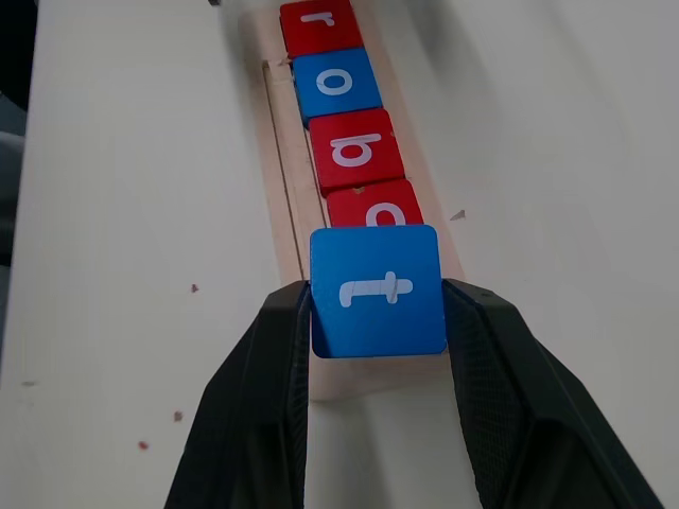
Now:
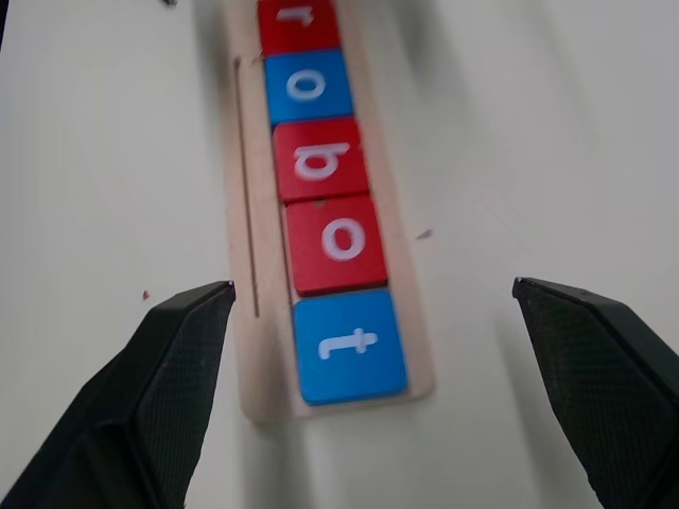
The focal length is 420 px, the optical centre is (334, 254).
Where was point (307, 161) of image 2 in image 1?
[342, 151]
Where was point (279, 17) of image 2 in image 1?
[302, 22]
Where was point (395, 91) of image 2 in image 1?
[417, 85]
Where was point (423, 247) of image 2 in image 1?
[459, 227]
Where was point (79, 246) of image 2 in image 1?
[125, 245]
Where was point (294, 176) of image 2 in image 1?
[331, 165]
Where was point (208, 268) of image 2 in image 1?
[253, 259]
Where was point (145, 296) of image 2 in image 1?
[194, 289]
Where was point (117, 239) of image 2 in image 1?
[161, 236]
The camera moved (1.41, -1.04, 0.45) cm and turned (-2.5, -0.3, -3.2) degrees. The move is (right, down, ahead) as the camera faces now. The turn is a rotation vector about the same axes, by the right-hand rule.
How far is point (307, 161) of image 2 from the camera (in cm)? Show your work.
In image 1: (342, 151)
Lens distortion: small
Without the rotation = (342, 151) rotated by (2.5, 0.3, 3.2) degrees = (351, 132)
Disparity in x = 351 - 307 = 44 px
Pixels from centre = 351 - 334 = 17 px
Depth = (focal length × move right - pixels from centre × move ahead) / disparity = (420 × 1.41 - 17 × 0.45) / 44 = (592.2 - 7.65) / 44 = 584.55 / 44 = 13.3 cm
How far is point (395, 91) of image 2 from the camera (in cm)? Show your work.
In image 1: (417, 85)
Lens distortion: small
Without the rotation = (417, 85) rotated by (2.5, 0.3, 3.2) degrees = (431, 68)
Disparity in x = 431 - 395 = 36 px
Pixels from centre = 431 - 334 = 97 px
Depth = (focal length × move right - pixels from centre × move ahead) / disparity = (420 × 1.41 - 97 × 0.45) / 36 = (592.2 - 43.65) / 36 = 548.55 / 36 = 15.2 cm
